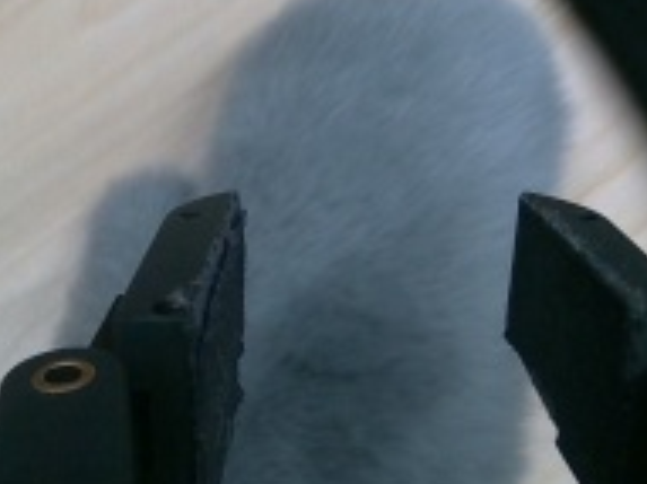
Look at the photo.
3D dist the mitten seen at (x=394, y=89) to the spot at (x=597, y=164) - 5.4 centimetres
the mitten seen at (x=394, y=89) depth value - 18.9 centimetres
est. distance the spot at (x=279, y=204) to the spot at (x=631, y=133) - 9.1 centimetres
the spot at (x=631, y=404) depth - 7.4 centimetres
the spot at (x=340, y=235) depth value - 17.5 centimetres
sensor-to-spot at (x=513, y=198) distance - 18.0 centimetres
